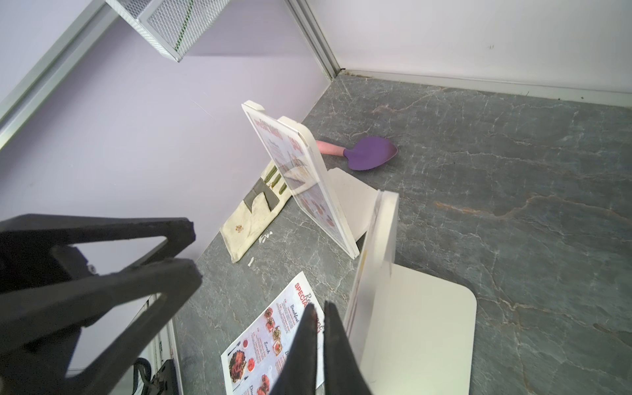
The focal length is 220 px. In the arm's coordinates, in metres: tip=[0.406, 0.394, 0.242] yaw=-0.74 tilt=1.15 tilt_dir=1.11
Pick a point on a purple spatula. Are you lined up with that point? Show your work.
Purple spatula: pixel (371, 154)
Going straight down, the gripper lands at: (421, 342)
Gap right in the image ≈ -0.020 m
Gap up in the image ≈ 0.271 m
Image right, in the arm's axes = (cos(yaw), sin(yaw)) = (cos(-0.74), sin(-0.74)) = (0.738, -0.674)
Image up, in the arm's axes = (-sin(yaw), cos(yaw)) = (0.674, 0.738)
Move = gap right × image right + gap up × image up = -0.020 × (0.738, -0.674) + 0.271 × (0.674, 0.738) = (0.168, 0.213) m
New position = tip + move = (0.406, 0.394) + (0.168, 0.213) = (0.574, 0.607) m
Length of the move = √(0.168² + 0.213²) = 0.271 m
Lined up (within 0.02 m)? 0.271 ≥ 0.02, so no
